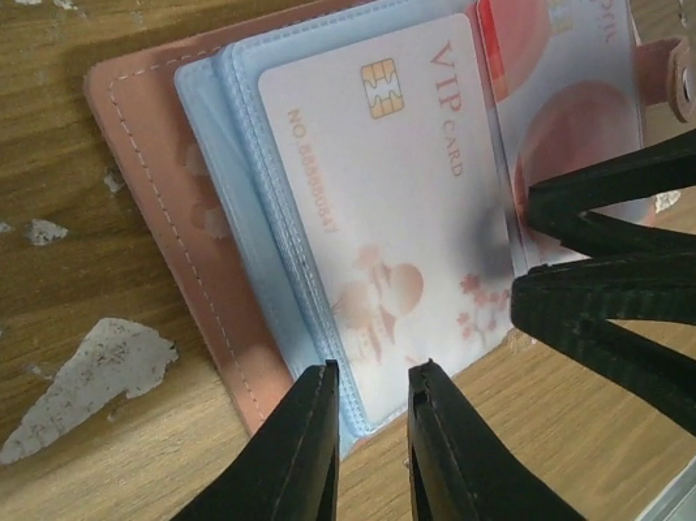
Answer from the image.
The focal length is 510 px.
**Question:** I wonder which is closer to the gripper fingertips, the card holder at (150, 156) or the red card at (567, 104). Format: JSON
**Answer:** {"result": "card holder"}

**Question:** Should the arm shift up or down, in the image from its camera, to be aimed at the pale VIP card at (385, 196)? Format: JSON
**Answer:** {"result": "up"}

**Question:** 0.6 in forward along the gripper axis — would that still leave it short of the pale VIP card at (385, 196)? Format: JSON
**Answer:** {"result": true}

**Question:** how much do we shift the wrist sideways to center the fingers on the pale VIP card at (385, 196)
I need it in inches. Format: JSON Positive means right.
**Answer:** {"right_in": 0.1}

